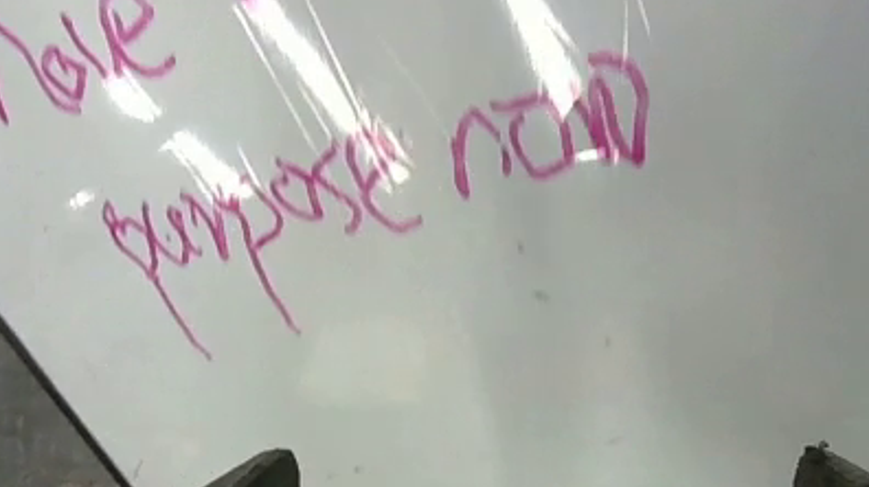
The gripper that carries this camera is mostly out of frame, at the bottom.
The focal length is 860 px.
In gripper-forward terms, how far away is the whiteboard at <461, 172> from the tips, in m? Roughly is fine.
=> ~0.08 m
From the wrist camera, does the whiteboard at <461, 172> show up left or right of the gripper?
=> left
